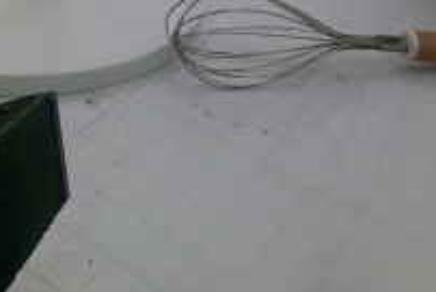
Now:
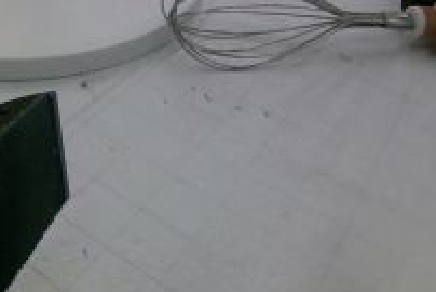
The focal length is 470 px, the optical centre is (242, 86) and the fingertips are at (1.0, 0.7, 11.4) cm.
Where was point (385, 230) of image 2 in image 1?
[379, 244]
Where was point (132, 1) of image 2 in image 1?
[137, 21]
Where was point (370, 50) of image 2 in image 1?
[365, 72]
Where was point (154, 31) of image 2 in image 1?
[157, 50]
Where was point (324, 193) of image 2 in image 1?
[321, 208]
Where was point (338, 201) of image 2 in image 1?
[334, 216]
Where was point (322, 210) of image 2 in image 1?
[319, 225]
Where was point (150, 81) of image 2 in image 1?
[153, 98]
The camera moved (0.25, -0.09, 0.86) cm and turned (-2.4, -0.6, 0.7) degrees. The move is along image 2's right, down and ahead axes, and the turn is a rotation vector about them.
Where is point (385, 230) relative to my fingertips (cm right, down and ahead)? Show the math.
Same point in image 1: (379, 244)
Lens distortion: small
Corrected for the turn = (379, 244) rotated by (2.4, 0.6, -0.7) degrees = (384, 221)
Shift in y = 221 - 230 = -9 px, too small to triangulate
Estimated depth: about 18.9 cm
Right of the camera = (x - centre x) * depth / focal length = (385 - 242) * 18.9 / 470 = 5.8 cm
Down from the camera = (y - centre y) * depth / focal length = (230 - 86) * 18.9 / 470 = 5.8 cm
From the fingertips = (right, down, depth) - fingertips = (5.8, 5.8, 18.9) - (1.0, 0.7, 11.4) = (4.8, 5.1, 7.5) cm
Would the fingertips close on that exact spot? no
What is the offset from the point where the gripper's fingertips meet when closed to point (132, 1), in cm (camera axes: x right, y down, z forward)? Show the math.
Same point in image 1: (137, 21)
Lens distortion: small
Corrected for the turn = (137, 21) rotated by (2.4, 0.6, -0.7) degrees = (141, 2)
Shift in x = 141 - 132 = 9 px, too small to triangulate
Estimated depth: about 27.2 cm
Right of the camera = (x - centre x) * depth / focal length = (132 - 242) * 27.2 / 470 = -6.4 cm
Down from the camera = (y - centre y) * depth / focal length = (1 - 86) * 27.2 / 470 = -4.9 cm
From the fingertips = (right, down, depth) - fingertips = (-6.4, -4.9, 27.2) - (1.0, 0.7, 11.4) = (-7.4, -5.6, 15.8) cm
Would the fingertips close on that exact spot? no
